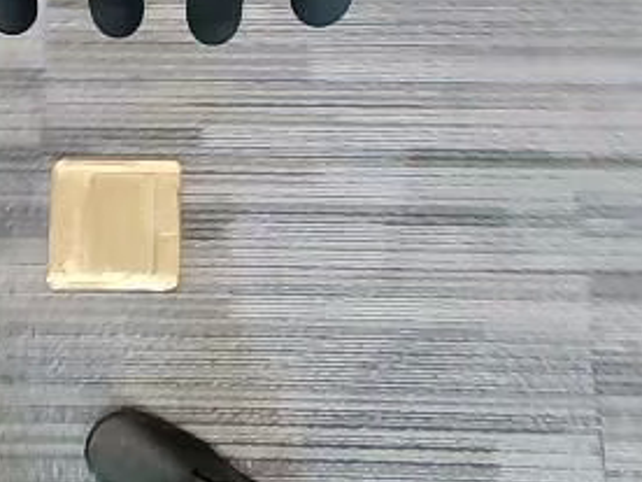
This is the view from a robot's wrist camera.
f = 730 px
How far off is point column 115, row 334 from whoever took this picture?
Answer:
Approximately 59.2cm
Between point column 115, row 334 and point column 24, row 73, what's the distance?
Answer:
Approximately 24.4cm
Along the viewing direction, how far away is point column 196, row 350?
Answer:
Approximately 60.4cm
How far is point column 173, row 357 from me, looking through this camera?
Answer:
Approximately 59.9cm
